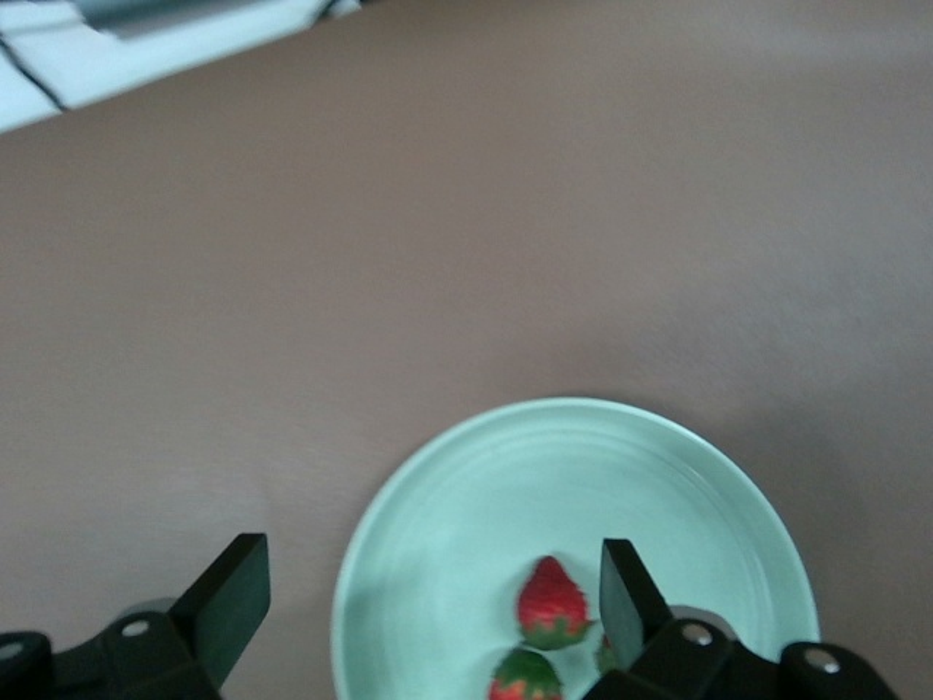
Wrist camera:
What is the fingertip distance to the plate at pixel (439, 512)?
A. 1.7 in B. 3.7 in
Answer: B. 3.7 in
